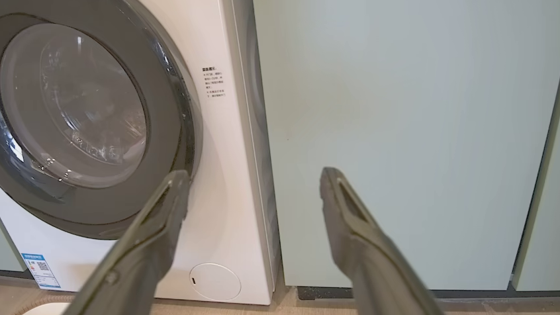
<question>Range to the spot at <290, 26>? Round it.</question>
<answer>44 centimeters.</answer>
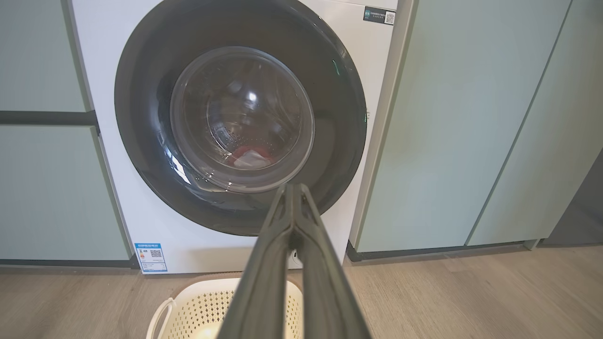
<question>Range to the spot at <240, 227>? Round it.</question>
<answer>56 centimeters.</answer>
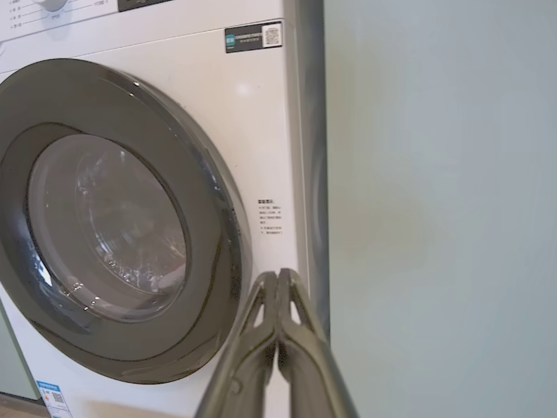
<question>Range to the spot at <54, 57>? Round it.</question>
<answer>45 centimeters.</answer>
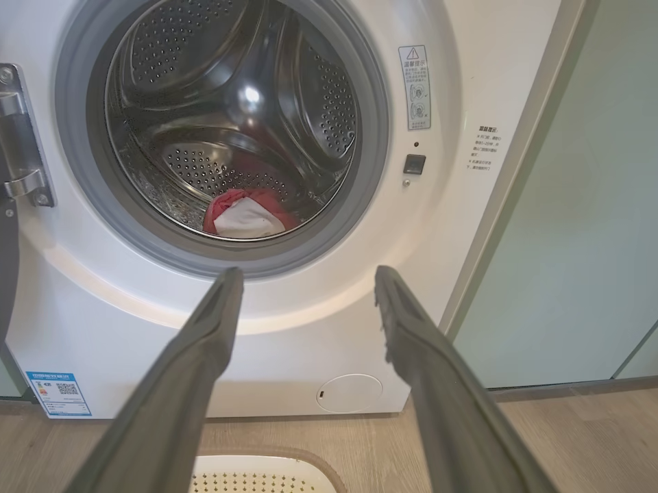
<question>Range to the spot at <214, 461>? Round it.</question>
<answer>42 centimeters.</answer>
